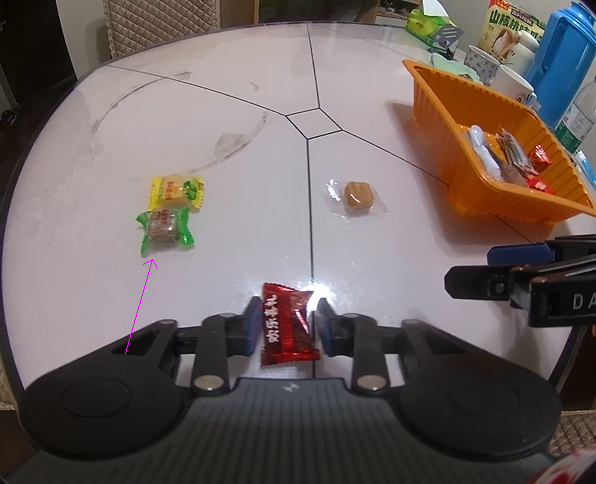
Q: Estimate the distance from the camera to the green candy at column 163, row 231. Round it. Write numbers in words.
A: Seven inches.
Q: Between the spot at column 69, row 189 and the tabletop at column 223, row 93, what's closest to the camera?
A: The spot at column 69, row 189.
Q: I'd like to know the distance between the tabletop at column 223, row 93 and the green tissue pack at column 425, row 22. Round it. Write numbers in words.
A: Twenty-five inches.
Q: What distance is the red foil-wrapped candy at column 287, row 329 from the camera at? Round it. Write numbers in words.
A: Six inches.
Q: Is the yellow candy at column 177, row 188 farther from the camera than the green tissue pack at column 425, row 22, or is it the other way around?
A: The green tissue pack.
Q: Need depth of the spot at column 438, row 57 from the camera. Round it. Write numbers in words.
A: Seventeen inches.
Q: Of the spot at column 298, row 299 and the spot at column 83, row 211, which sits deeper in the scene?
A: The spot at column 83, row 211.
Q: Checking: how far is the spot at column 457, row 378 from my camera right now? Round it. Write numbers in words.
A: Two inches.
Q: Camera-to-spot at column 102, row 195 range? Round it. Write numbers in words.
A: Eight inches.
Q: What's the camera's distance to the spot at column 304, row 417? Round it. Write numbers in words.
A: Two inches.
